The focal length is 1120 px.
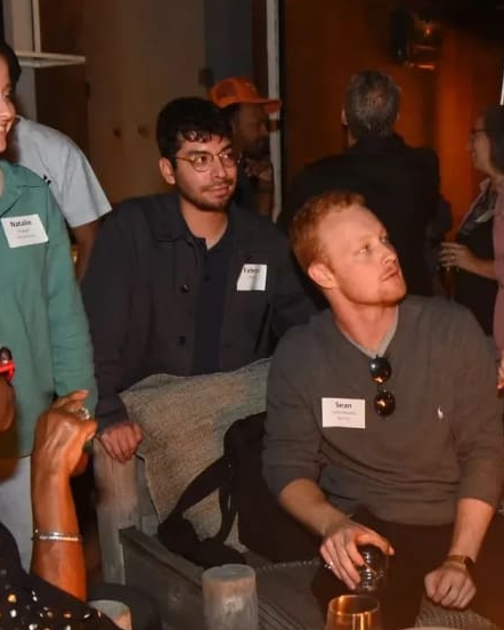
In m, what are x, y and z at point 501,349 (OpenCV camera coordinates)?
(0.98, 0.14, 4.41)

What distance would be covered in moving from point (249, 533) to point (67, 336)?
0.69m

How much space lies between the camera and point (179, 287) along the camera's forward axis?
3.14m

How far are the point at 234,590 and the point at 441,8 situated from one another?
5.43m

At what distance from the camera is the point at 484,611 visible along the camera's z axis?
2.59 metres

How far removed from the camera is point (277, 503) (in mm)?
2822

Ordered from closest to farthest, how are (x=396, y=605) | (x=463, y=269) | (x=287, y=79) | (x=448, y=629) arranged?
1. (x=448, y=629)
2. (x=396, y=605)
3. (x=463, y=269)
4. (x=287, y=79)

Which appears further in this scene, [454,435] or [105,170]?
[105,170]

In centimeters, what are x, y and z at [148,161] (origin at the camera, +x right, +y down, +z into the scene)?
(-56, -83, 618)

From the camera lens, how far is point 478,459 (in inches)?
105

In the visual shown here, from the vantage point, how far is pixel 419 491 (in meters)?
2.70

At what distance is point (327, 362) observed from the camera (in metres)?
2.74

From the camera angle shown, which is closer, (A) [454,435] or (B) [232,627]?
(B) [232,627]

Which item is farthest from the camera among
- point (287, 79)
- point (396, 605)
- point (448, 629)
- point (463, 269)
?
point (287, 79)

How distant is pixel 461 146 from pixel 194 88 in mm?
2096

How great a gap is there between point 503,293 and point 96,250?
197 centimetres

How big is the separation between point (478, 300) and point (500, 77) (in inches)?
130

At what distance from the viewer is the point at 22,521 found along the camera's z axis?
284 cm

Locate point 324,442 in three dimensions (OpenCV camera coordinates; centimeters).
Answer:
(18, 32, 278)

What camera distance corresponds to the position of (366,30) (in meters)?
6.26

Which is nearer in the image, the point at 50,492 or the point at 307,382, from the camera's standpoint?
the point at 50,492

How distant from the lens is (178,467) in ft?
9.75

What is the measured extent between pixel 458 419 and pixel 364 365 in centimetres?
26
